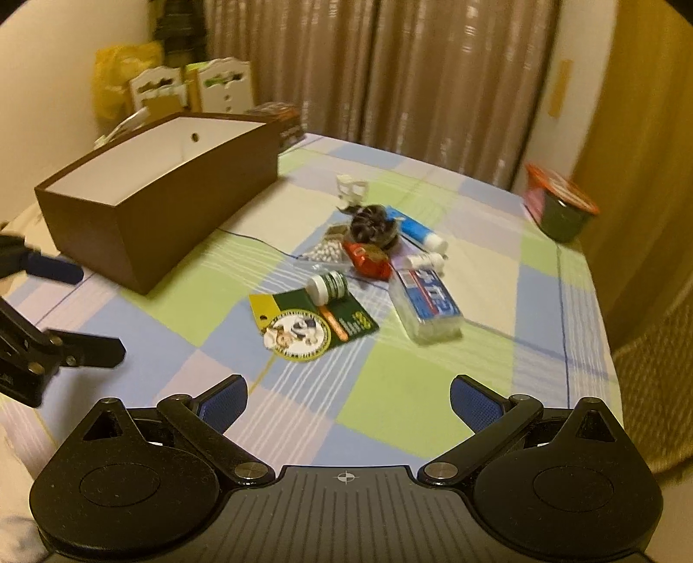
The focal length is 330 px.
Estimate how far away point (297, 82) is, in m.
1.47
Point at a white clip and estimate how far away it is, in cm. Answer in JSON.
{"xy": [352, 188], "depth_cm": 45.9}
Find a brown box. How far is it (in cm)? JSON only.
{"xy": [164, 217], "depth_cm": 32.1}
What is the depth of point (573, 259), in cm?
47.9
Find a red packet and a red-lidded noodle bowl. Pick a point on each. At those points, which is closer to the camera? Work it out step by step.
Red packet: at (367, 259), depth ≈ 36.2 cm
Red-lidded noodle bowl: at (558, 208), depth ≈ 47.1 cm
Compare the depths: 36.2 < 47.1
Answer: red packet
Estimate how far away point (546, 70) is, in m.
0.93
